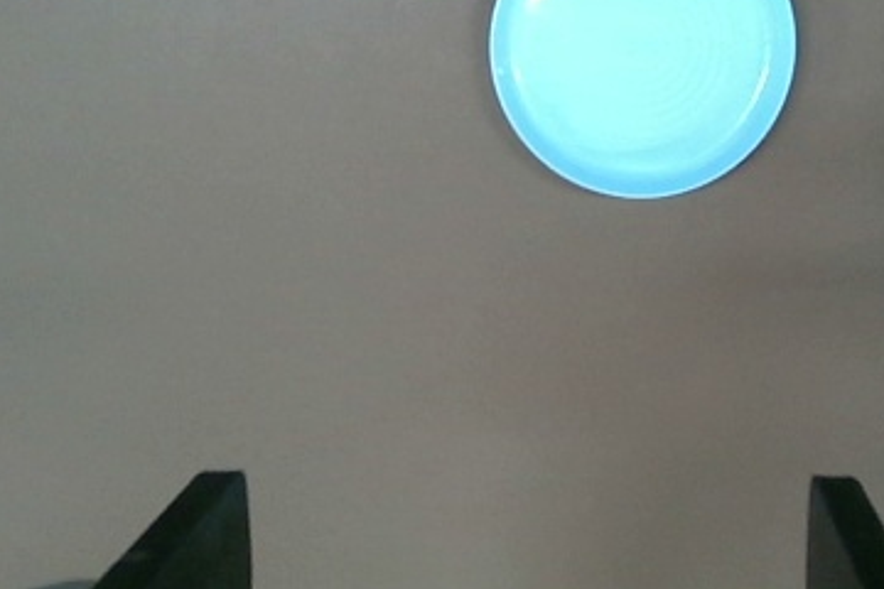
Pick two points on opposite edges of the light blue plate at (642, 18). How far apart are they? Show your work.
Physical size ≈ 18.5 cm
Edges: (492, 45), (794, 45)
Size in pixels = 794 − 492 = 302 px
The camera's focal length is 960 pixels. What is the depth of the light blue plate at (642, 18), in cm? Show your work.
Distance = focal length × physical size ÷ size in pixels = 960 × 18.5 ÷ 302 = 58.8 cm
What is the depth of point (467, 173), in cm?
61.4
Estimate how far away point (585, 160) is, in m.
0.603
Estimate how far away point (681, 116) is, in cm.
59.8
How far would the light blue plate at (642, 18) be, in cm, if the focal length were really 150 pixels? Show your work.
Distance = focal length × physical size ÷ size in pixels = 150 × 18.5 ÷ 302 = 9.2 cm
